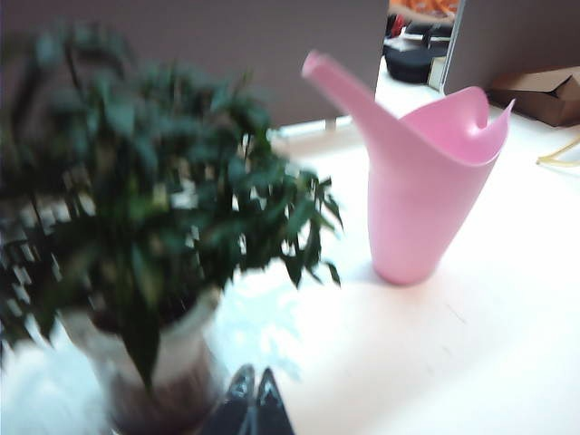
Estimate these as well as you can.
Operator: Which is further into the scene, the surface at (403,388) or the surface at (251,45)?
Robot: the surface at (251,45)
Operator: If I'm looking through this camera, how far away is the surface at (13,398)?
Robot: 14.8 in
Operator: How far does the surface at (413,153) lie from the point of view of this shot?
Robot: 14.7 in
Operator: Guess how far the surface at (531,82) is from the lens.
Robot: 37.2 in
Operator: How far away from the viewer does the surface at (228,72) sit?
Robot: 27.7 in
